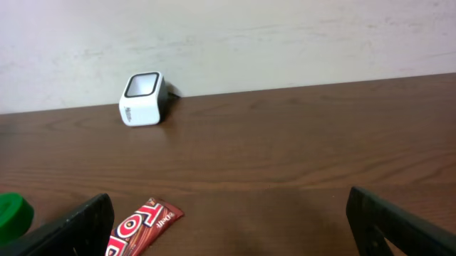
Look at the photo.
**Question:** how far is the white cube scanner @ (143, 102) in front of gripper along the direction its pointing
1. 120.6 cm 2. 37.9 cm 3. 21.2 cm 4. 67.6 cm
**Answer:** 2.

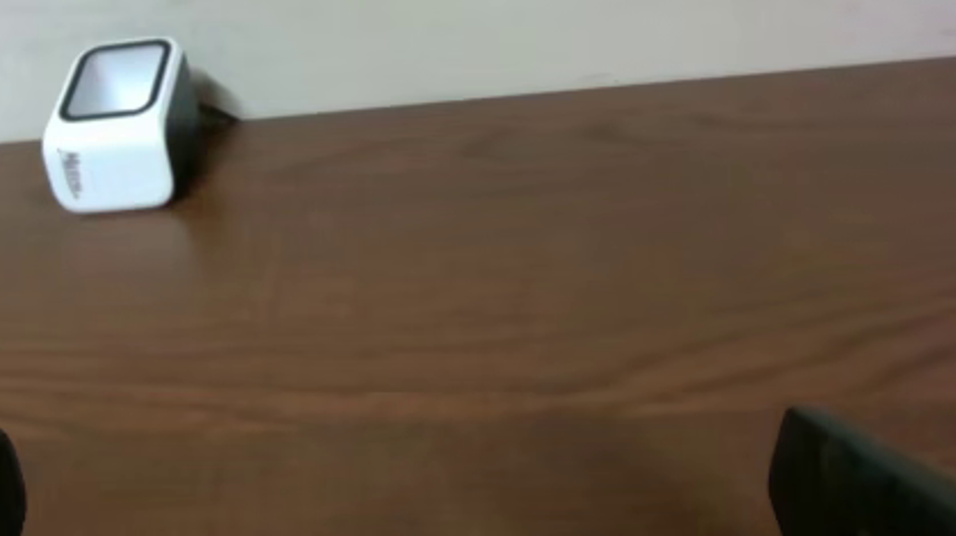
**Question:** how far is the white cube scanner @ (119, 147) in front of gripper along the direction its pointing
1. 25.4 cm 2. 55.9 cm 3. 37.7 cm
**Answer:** 3.

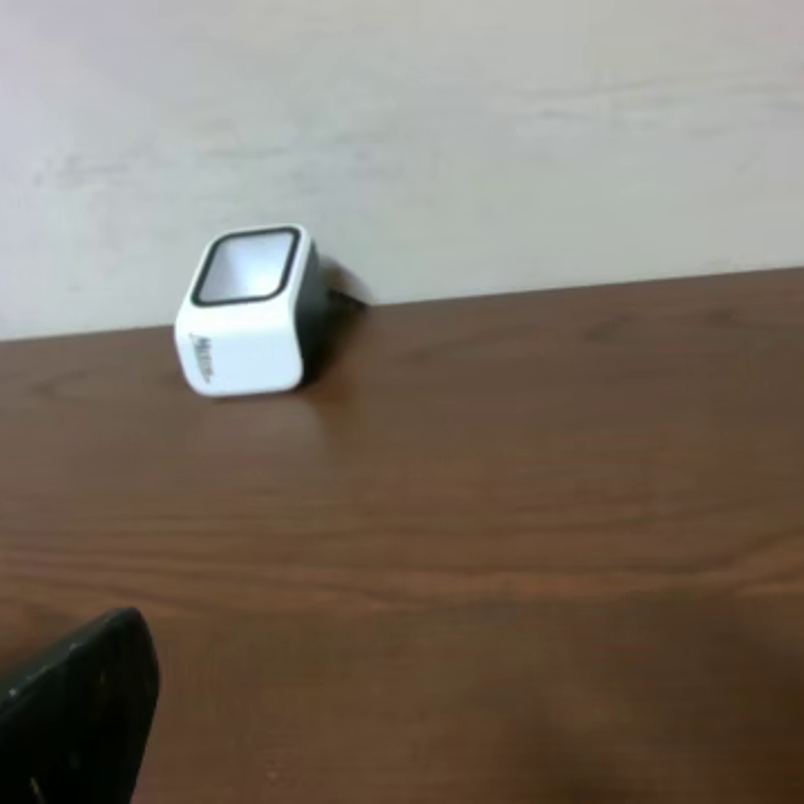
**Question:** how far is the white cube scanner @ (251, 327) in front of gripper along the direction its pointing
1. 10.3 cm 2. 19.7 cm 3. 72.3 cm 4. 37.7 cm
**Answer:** 4.

